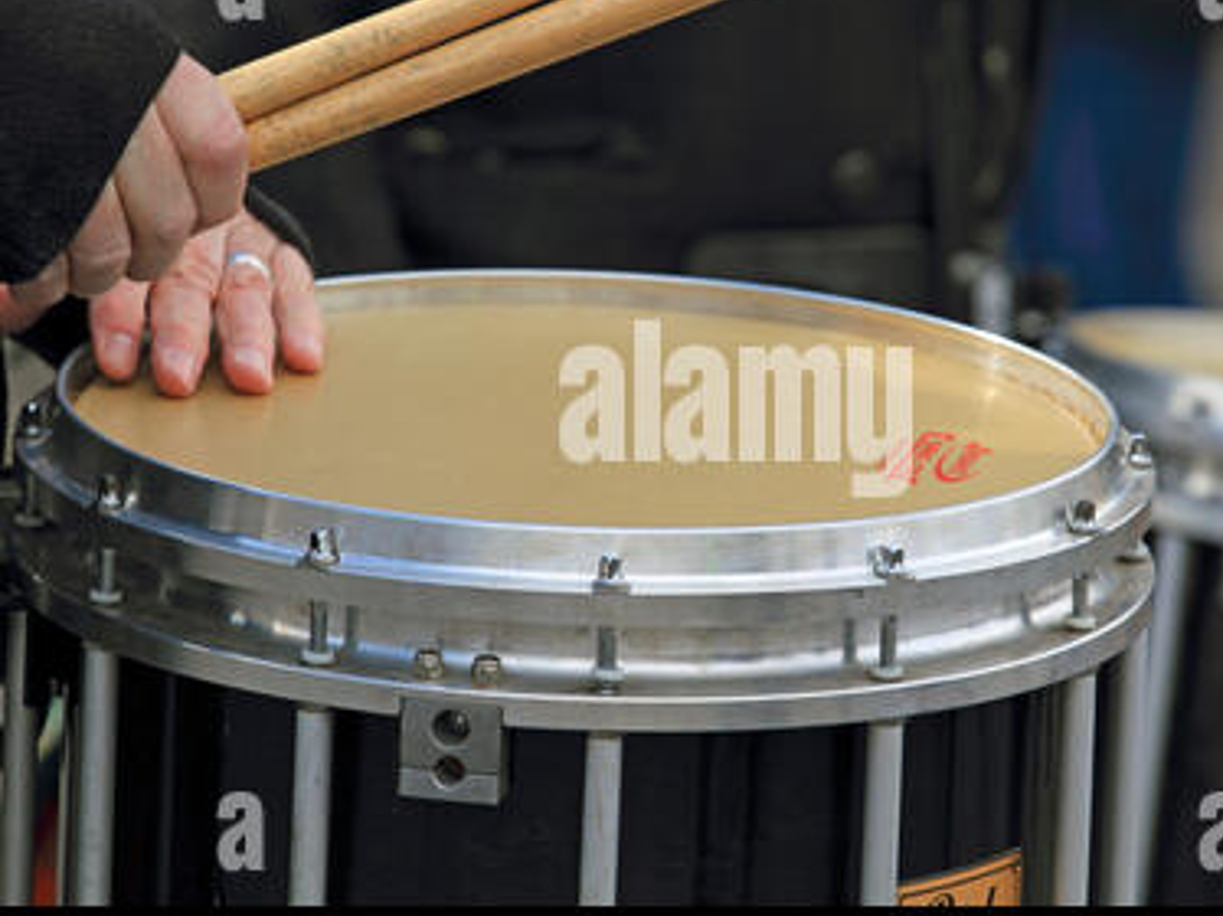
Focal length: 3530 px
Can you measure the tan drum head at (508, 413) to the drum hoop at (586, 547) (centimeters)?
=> 17 cm.
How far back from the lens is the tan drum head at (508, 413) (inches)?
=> 51 in.
